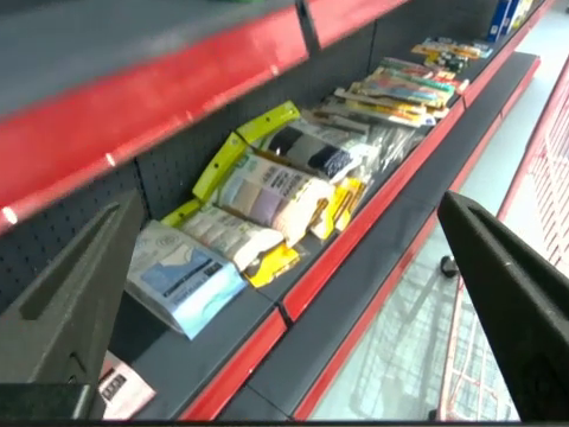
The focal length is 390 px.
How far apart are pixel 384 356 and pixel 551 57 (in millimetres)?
2667

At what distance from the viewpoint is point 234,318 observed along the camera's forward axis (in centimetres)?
56.8

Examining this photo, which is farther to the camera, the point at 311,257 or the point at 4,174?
the point at 311,257

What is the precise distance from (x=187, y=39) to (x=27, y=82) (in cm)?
9.0

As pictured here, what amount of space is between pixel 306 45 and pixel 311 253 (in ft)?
1.338

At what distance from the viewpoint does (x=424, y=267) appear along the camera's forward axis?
1.315 metres

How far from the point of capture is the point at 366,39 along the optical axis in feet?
3.672

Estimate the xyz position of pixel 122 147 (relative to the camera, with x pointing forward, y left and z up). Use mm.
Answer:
(206, 88, 35)

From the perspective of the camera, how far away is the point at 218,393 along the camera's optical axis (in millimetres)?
505

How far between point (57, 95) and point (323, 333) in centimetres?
89.3

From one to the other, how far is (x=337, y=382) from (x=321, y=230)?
527 mm

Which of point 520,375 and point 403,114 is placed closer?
point 520,375

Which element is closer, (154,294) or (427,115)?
(154,294)

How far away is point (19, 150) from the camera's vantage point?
6.77 inches

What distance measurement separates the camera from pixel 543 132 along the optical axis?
2.387 feet

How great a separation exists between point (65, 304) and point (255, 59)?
0.744 feet

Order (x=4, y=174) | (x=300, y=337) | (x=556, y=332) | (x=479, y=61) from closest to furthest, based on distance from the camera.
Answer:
(x=556, y=332) < (x=4, y=174) < (x=300, y=337) < (x=479, y=61)

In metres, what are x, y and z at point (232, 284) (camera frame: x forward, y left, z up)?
(0.581, 0.079, -0.106)

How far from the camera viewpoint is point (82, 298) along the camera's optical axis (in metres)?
0.090

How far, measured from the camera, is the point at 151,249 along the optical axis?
24.10 inches

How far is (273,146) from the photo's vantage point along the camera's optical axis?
29.74 inches

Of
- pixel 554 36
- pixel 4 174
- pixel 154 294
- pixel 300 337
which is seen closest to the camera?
pixel 4 174

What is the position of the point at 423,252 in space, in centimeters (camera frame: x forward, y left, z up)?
(136.1, -47.0, -13.3)
